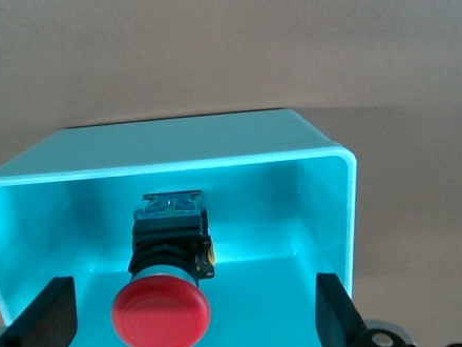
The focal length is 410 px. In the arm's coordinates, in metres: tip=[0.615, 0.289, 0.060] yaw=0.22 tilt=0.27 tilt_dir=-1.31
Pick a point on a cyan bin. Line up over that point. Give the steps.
Cyan bin: pixel (337, 190)
Where the gripper would land: (198, 284)
Error right in the image ≈ 0.057 m
Error up in the image ≈ 0.036 m
Image right, in the arm's axes = (cos(yaw), sin(yaw)) = (cos(0.22), sin(0.22)) = (0.976, 0.218)
Image up, in the arm's axes = (-sin(yaw), cos(yaw)) = (-0.218, 0.976)
Move = error right × image right + error up × image up = 0.057 × (0.976, 0.218) + 0.036 × (-0.218, 0.976) = (0.048, 0.048) m
New position = tip + move = (0.615, 0.289) + (0.048, 0.048) = (0.663, 0.337) m
Length of the move = √(0.048² + 0.048²) = 0.068 m
Already lined up (within 0.02 m)? 0.068 ≥ 0.02, so no
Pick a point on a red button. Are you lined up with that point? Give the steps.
Red button: pixel (162, 317)
Where the gripper would land: (198, 284)
Error right in the image ≈ -0.014 m
Error up in the image ≈ -0.007 m
Image right, in the arm's axes = (cos(yaw), sin(yaw)) = (cos(0.22), sin(0.22)) = (0.976, 0.218)
Image up, in the arm's axes = (-sin(yaw), cos(yaw)) = (-0.218, 0.976)
Move = error right × image right + error up × image up = -0.014 × (0.976, 0.218) + (-0.007) × (-0.218, 0.976) = (-0.012, -0.010) m
New position = tip + move = (0.615, 0.289) + (-0.012, -0.010) = (0.603, 0.279) m
Length of the move = √((-0.012)² + (-0.010)²) = 0.016 m
Lined up (within 0.02 m)? 0.016 < 0.02, so yes
